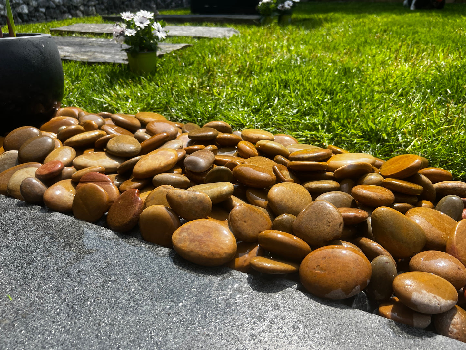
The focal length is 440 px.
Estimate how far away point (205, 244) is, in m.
0.804
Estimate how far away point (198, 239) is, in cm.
80.9
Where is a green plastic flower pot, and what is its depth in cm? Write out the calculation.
Location: (142, 62)
Endpoints: (128, 63), (156, 60)
Apparent size = √((156 − 128)² + (63 − 60)²) = 28 px
Real size ≈ 10.0 cm
Distance from the camera = focal length × real size ÷ apparent size = 440 × 10.0 ÷ 28 = 157.1 cm
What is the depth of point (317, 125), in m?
1.153
